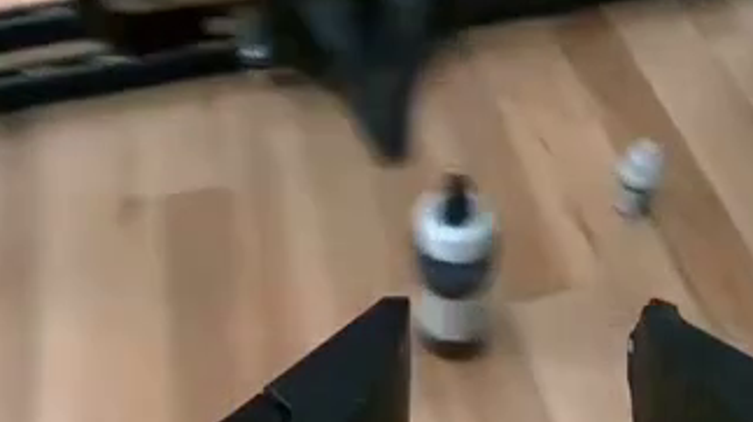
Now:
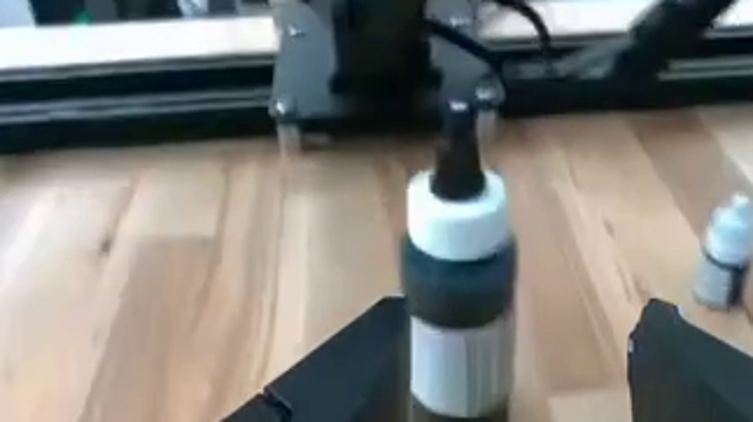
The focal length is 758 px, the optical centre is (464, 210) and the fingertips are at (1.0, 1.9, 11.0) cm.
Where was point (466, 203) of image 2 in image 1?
[467, 225]
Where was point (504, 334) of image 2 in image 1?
[485, 283]
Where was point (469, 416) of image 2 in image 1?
[462, 339]
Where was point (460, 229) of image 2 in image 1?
[460, 244]
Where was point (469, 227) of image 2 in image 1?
[467, 243]
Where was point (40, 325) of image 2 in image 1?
[103, 288]
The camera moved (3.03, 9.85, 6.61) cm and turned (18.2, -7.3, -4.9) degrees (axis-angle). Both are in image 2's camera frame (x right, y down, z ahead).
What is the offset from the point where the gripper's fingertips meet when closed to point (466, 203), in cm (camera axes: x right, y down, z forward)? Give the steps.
In image 1: (467, 225)
Lens distortion: small
Without the rotation = (467, 225) rotated by (-18.2, 7.3, 4.9) degrees = (556, 482)
Shift in y = 482 - 203 = 279 px
Pixels from centre = 482 - 210 = 272 px
Depth = (focal length * move down - pixels from centre * move ahead) / shift = (758 * 9.85 - 272 * 6.61) / 279 = (7466.3 - 1797.92) / 279 = 5668.38 / 279 = 20.3 cm
Right of the camera = (x - centre x) * depth / focal length = (466 - 464) * 20.3 / 758 = 0.1 cm
Down from the camera = (y - centre y) * depth / focal length = (203 - 210) * 20.3 / 758 = -0.2 cm
From the fingertips = (right, down, depth) - fingertips = (0.1, -0.2, 20.3) - (1.0, 1.9, 11.0) = (-0.9, -2.1, 9.3) cm
Between the fingers? no
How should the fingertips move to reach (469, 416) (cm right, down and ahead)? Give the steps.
In image 1: (462, 339)
Lens distortion: small
Without the rotation = (462, 339) rotated by (-18.2, 7.3, 4.9) degrees = (542, 616)
Shift in y = 616 - 416 = 200 px
Pixels from centre = 616 - 210 = 406 px
Depth = (focal length * move down - pixels from centre * move ahead) / shift = (758 * 9.85 - 406 * 6.61) / 200 = (7466.3 - 2683.66) / 200 = 4782.64 / 200 = 23.9 cm
Right of the camera = (x - centre x) * depth / focal length = (469 - 464) * 23.9 / 758 = 0.2 cm
Down from the camera = (y - centre y) * depth / focal length = (416 - 210) * 23.9 / 758 = 6.5 cm
From the fingertips = (right, down, depth) - fingertips = (0.2, 6.5, 23.9) - (1.0, 1.9, 11.0) = (-0.8, 4.6, 12.9) cm
Between the fingers? no
